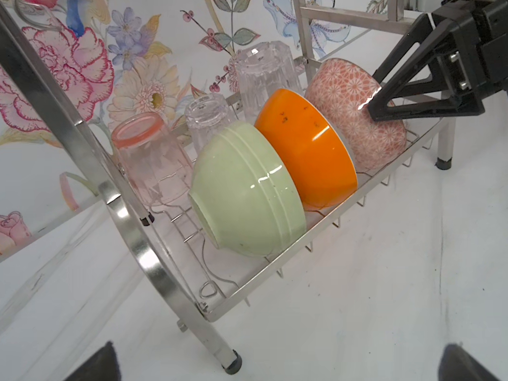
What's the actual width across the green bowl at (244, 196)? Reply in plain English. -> 78 millimeters
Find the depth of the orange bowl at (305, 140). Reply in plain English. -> 260 millimeters or so.
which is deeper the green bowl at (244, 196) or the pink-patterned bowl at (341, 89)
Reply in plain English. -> It's the pink-patterned bowl.
